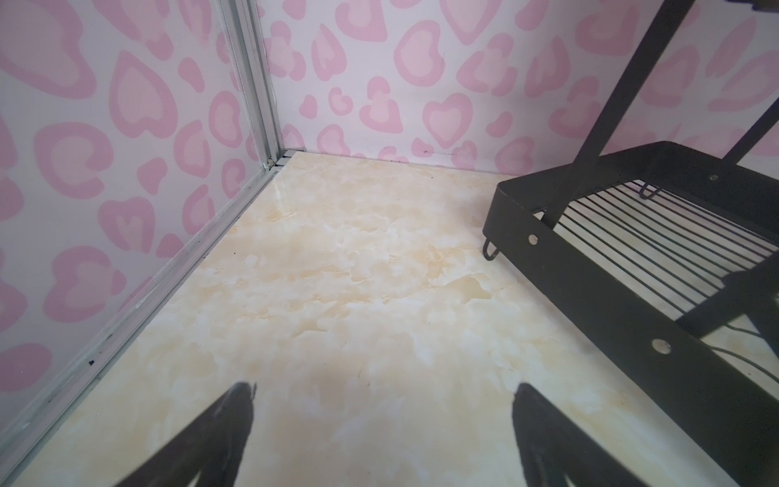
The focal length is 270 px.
In this picture, how far from the camera is the dish rack @ x=639, y=234? 0.301 m.
Would you say the dish rack @ x=639, y=234 is left or right of the gripper? Right.
